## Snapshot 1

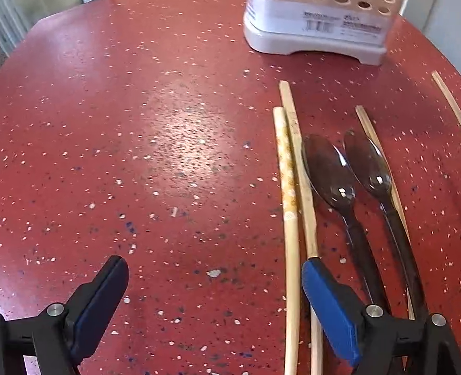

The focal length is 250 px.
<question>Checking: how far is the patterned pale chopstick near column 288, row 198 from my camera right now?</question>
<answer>13.8 cm</answer>
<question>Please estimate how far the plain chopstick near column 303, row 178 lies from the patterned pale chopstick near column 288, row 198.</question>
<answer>1.7 cm</answer>
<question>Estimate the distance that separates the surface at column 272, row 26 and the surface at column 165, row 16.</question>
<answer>16.4 cm</answer>
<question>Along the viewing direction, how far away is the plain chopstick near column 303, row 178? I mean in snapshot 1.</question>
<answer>14.4 cm</answer>
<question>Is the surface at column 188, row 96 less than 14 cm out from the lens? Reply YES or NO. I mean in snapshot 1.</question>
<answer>NO</answer>
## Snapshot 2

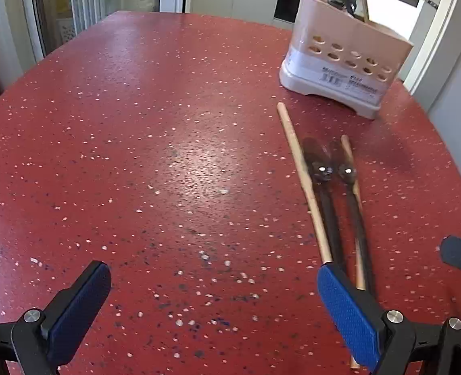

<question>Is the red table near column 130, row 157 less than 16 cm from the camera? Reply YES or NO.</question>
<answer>NO</answer>
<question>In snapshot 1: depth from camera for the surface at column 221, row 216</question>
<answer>14.0 cm</answer>
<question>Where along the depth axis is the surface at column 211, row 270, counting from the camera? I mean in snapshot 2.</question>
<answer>15.6 cm</answer>
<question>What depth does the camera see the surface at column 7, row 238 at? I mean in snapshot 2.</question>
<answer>13.5 cm</answer>
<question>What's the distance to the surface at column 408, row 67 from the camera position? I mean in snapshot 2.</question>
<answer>52.3 cm</answer>
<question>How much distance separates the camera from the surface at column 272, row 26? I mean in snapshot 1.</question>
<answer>18.8 cm</answer>
